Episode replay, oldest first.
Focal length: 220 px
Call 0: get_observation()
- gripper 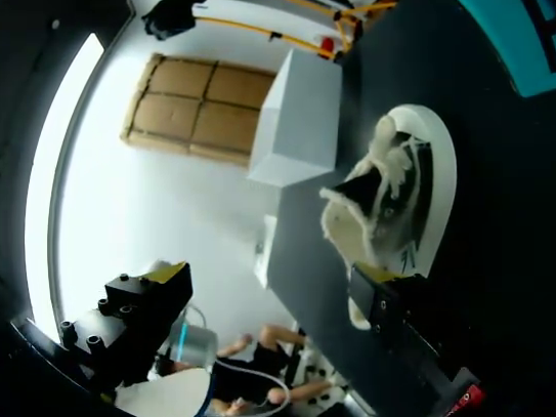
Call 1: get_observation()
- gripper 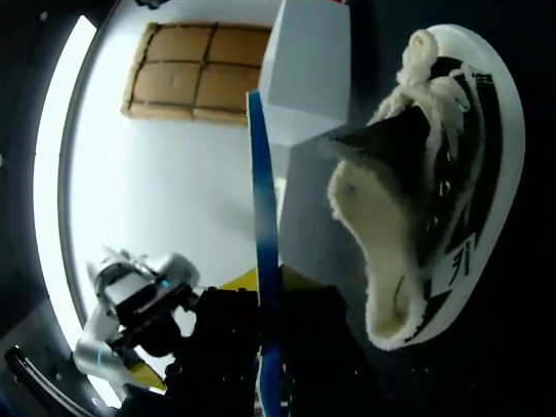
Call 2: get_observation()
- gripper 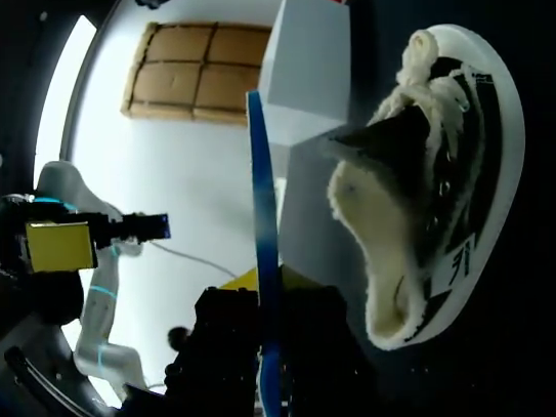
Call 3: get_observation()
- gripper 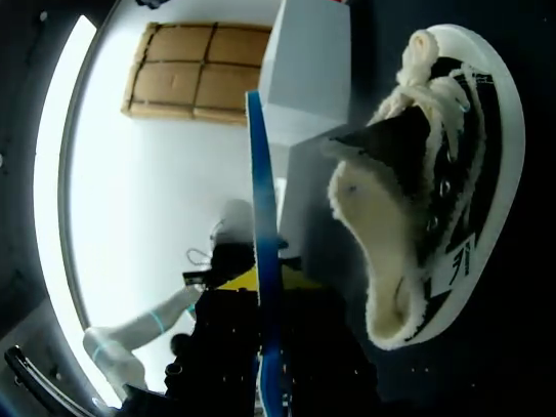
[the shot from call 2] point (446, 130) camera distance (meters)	0.07
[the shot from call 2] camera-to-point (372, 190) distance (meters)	0.15
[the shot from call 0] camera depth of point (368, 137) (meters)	0.34
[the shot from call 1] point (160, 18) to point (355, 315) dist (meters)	2.21
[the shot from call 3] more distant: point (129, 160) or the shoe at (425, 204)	point (129, 160)
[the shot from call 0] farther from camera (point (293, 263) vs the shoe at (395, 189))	point (293, 263)
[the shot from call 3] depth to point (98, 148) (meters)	1.24
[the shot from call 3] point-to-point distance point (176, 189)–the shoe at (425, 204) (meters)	1.58
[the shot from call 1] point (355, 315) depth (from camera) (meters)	0.25
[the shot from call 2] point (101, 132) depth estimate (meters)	1.23
